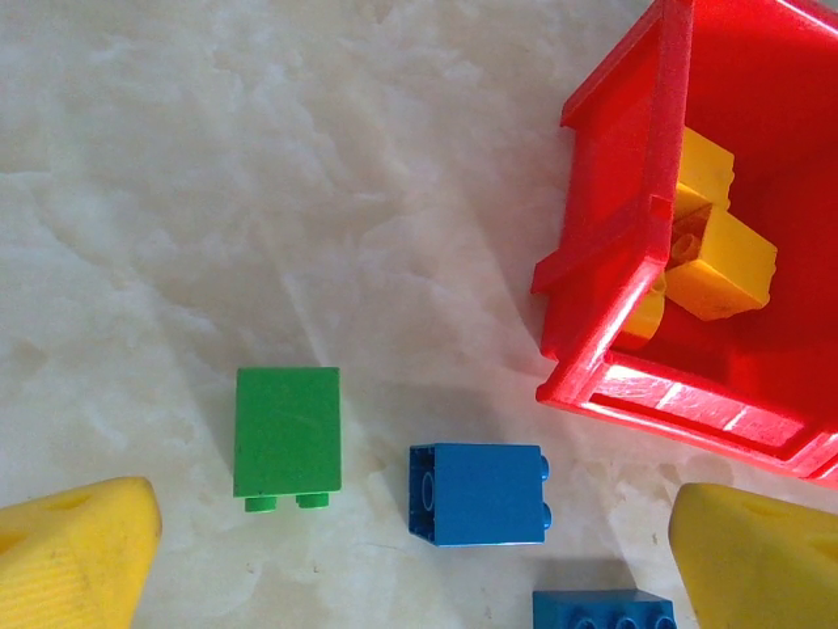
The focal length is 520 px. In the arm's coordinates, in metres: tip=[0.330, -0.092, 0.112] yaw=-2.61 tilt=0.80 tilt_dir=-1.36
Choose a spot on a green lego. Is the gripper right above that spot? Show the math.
Green lego: at (286, 405)
Where the gripper would land: (344, 493)
Gap right in the picture ≈ -0.020 m
Gap up in the picture ≈ 0.026 m
Picture right, in the arm's axes = (cos(yaw), sin(yaw)) = (cos(-2.61), sin(-2.61)) = (-0.862, -0.507)
Picture up, in the arm's axes = (-sin(yaw), cos(yaw)) = (0.507, -0.862)
Move = gap right * picture right + gap up * picture up = -0.020 * (-0.862, -0.507) + 0.026 * (0.507, -0.862) = (0.030, -0.012) m
Target = tip + move = (0.330, -0.092) + (0.030, -0.012) = (0.360, -0.104) m
Length of the move = sqrt(0.030^2 + (-0.012)^2) = 0.032 m
Lined up (within 0.02 m)? 0.032 >= 0.02, so no
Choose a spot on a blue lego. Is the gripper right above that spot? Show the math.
Blue lego: at (475, 492)
Where the gripper would land: (344, 493)
Gap right in the picture ≈ 0.042 m
Gap up in the picture ≈ 0.001 m
Picture right, in the arm's axes = (cos(yaw), sin(yaw)) = (cos(-2.61), sin(-2.61)) = (-0.862, -0.507)
Picture up, in the arm's axes = (-sin(yaw), cos(yaw)) = (0.507, -0.862)
Move = gap right * picture right + gap up * picture up = 0.042 * (-0.862, -0.507) + 0.001 * (0.507, -0.862) = (-0.036, -0.022) m
Target = tip + move = (0.330, -0.092) + (-0.036, -0.022) = (0.294, -0.114) m
Length of the move = sqrt((-0.036)^2 + (-0.022)^2) = 0.042 m
Lined up (within 0.02 m)? 0.042 >= 0.02, so no
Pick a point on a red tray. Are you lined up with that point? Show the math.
Red tray: at (740, 71)
Where the gripper would land: (344, 493)
Gap right in the picture ≈ 0.166 m
Gap up in the picture ≈ 0.178 m
Picture right, in the arm's axes = (cos(yaw), sin(yaw)) = (cos(-2.61), sin(-2.61)) = (-0.862, -0.507)
Picture up, in the arm's axes = (-sin(yaw), cos(yaw)) = (0.507, -0.862)
Move = gap right * picture right + gap up * picture up = 0.166 * (-0.862, -0.507) + 0.178 * (0.507, -0.862) = (-0.053, -0.238) m
Target = tip + move = (0.330, -0.092) + (-0.053, -0.238) = (0.277, -0.330) m
Length of the move = sqrt((-0.053)^2 + (-0.238)^2) = 0.244 m
Lined up (within 0.02 m)? 0.244 >= 0.02, so no
